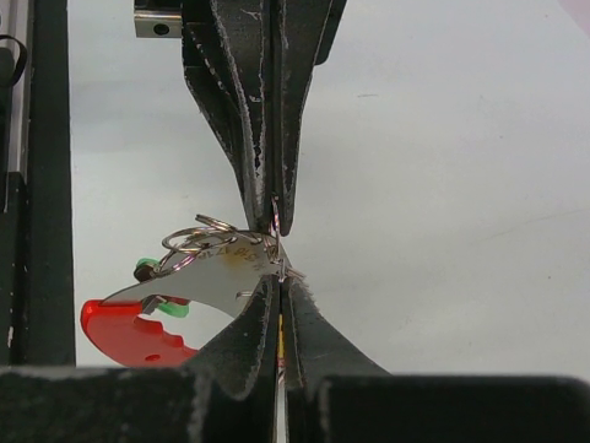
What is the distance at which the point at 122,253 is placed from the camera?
38.6cm

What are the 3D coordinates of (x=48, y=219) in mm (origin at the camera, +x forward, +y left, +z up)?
(394, 206, 2)

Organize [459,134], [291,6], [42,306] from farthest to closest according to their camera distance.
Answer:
[459,134], [42,306], [291,6]

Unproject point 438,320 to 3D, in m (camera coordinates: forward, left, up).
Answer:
(0.399, -0.119, -0.083)

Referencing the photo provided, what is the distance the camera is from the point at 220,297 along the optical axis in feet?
0.607

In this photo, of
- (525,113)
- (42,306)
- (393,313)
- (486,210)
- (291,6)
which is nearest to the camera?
(291,6)

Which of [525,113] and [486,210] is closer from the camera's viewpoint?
[486,210]

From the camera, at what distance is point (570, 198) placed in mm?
503

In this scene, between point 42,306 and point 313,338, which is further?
point 42,306

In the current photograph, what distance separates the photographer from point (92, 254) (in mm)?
381

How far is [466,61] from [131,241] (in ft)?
1.521

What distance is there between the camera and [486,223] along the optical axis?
46.5 cm

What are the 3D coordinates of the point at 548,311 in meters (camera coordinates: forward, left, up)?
(0.421, -0.223, -0.079)

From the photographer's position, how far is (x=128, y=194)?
16.47 inches

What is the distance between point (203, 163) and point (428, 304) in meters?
0.239

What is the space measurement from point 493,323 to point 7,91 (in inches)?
19.19

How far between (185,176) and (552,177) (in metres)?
0.383

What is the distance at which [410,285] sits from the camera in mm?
414

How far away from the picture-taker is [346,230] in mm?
435

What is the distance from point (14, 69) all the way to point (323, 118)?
0.311 m

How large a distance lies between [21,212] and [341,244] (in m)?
0.271

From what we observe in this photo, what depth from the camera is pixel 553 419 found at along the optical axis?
0.032m

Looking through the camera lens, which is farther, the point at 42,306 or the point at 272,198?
the point at 42,306
